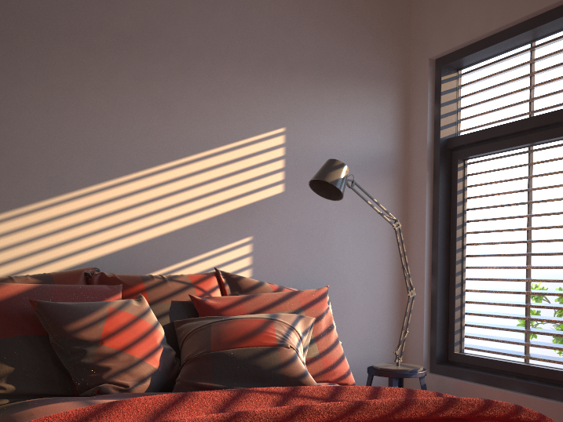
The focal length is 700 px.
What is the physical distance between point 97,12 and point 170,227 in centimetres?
117

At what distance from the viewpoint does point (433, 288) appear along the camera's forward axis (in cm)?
425

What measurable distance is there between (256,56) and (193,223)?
3.42 feet

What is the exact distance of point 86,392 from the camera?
263 cm

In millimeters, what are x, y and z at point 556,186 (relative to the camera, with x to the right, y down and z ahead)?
(1416, -126, 3592)

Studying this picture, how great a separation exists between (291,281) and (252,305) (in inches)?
29.7

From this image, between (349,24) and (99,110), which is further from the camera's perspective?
(349,24)

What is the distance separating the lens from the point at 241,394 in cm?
214

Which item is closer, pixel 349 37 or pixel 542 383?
pixel 542 383

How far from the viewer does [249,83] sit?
4049 mm

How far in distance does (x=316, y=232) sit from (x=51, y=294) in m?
1.70

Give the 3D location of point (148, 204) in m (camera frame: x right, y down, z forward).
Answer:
(-0.71, -0.03, 3.74)

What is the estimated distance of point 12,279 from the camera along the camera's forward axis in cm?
319

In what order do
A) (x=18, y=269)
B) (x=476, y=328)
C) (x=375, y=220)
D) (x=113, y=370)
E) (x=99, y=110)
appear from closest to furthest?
1. (x=113, y=370)
2. (x=18, y=269)
3. (x=99, y=110)
4. (x=476, y=328)
5. (x=375, y=220)

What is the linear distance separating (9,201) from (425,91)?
251 cm

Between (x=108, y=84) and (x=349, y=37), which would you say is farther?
(x=349, y=37)

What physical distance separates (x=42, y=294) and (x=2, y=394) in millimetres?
491

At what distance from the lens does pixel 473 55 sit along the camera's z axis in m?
4.11

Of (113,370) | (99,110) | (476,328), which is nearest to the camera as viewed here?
(113,370)

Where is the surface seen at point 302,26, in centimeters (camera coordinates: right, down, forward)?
(13, -108, 422)

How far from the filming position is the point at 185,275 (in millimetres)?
3568

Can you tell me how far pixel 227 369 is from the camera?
276cm

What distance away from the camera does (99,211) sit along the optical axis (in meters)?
3.63
